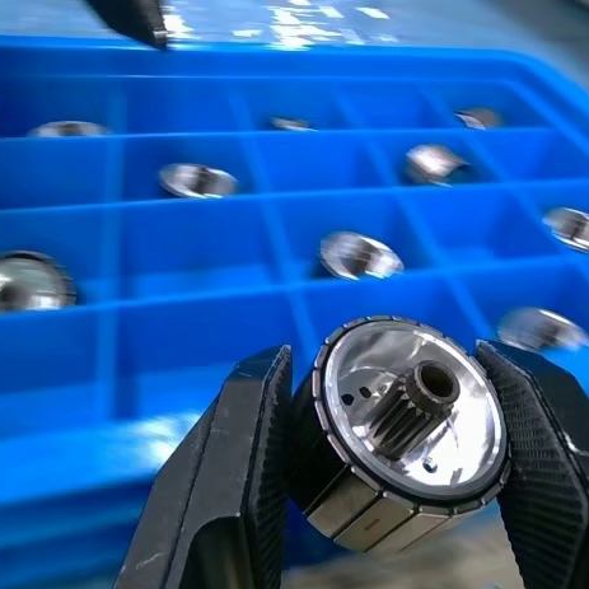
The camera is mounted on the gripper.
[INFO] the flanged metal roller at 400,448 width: 34 millimetres
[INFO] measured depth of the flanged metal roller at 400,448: 76 millimetres
